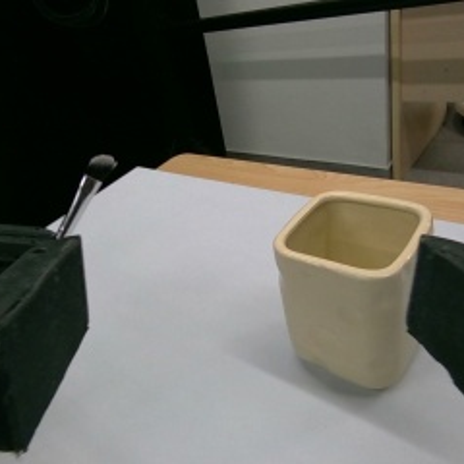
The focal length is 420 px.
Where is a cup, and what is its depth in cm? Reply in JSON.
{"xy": [345, 244], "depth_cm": 31.4}
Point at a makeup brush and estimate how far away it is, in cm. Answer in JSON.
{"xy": [101, 165], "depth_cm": 22.4}
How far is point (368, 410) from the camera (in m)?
0.273
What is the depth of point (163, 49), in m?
1.487
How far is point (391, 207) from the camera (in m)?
0.275
